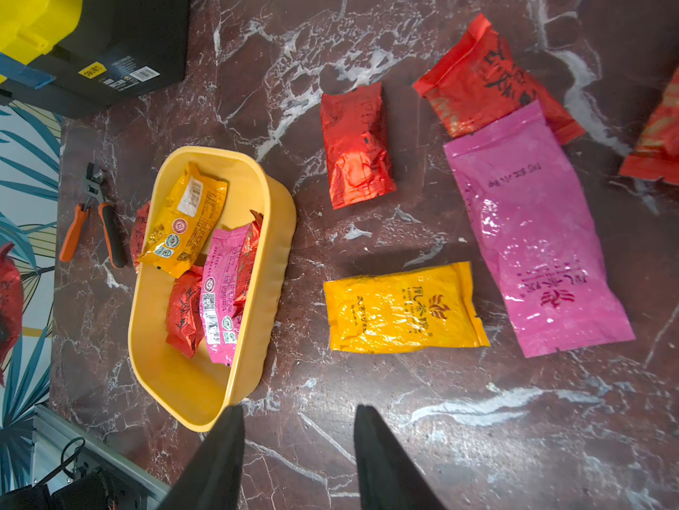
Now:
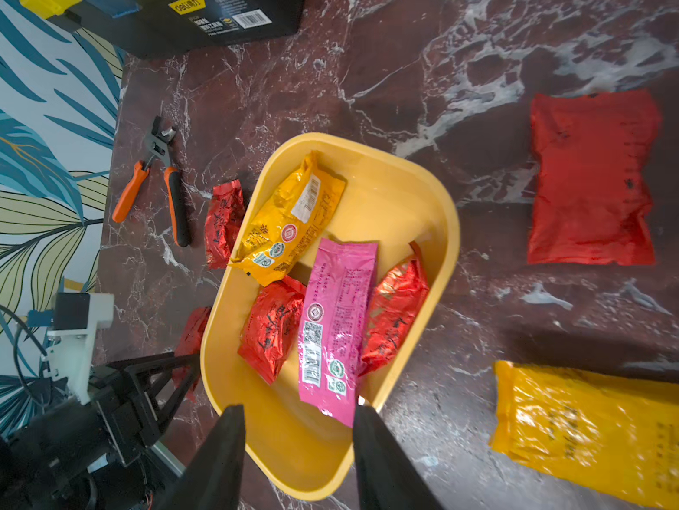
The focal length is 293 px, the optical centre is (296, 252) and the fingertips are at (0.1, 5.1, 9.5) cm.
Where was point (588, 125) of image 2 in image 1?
[346, 109]
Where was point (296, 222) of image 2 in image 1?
[184, 217]
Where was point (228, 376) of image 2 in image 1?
[157, 362]
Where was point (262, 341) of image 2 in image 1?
[179, 322]
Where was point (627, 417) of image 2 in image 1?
[387, 291]
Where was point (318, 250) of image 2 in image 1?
[213, 239]
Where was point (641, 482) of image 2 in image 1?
[401, 332]
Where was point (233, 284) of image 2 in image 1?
[148, 278]
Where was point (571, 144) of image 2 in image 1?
[338, 122]
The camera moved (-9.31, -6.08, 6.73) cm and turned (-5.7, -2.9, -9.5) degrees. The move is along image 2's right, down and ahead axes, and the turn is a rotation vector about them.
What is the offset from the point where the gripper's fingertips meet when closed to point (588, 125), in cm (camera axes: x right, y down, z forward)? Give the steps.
Match in image 1: (346, 109)
Lens distortion: small
With the camera's turn undone = (346, 109) rotated by (5.7, 2.9, 9.5) degrees = (392, 81)
Shift in x = 392 - 588 = -196 px
Pixels from centre = 392 - 296 = 96 px
Depth = (focal length * move right - pixels from centre * move ahead) / shift = (293 * (-9.31) - 96 * 6.73) / (-196) = (-2727.83 - 646.08) / (-196) = -3373.91 / (-196) = 17.2 cm
Right of the camera ~ 17.2 cm
Down from the camera ~ -7.0 cm
Offset = (right, down, depth) - fingertips = (17.2, -7.0, 17.2) - (0.1, 5.1, 9.5) = (17.1, -12.1, 7.7) cm
Would the fingertips close on that exact spot? no
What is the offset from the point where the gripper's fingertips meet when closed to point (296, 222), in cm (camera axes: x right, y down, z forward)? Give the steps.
Match in image 1: (184, 217)
Lens distortion: small
With the camera's turn undone = (184, 217) rotated by (5.7, 2.9, 9.5) degrees = (208, 171)
Shift in x = 208 - 296 = -88 px
Pixels from centre = 208 - 296 = -88 px
Depth = (focal length * move right - pixels from centre * move ahead) / shift = (293 * (-9.31) - (-88) * 6.73) / (-88) = (-2727.83 - (-592.24)) / (-88) = -2135.59 / (-88) = 24.3 cm
Right of the camera ~ 0.0 cm
Down from the camera ~ -2.3 cm
Offset = (right, down, depth) - fingertips = (0.0, -2.3, 24.3) - (0.1, 5.1, 9.5) = (-0.1, -7.4, 14.8) cm
Would the fingertips close on that exact spot? no
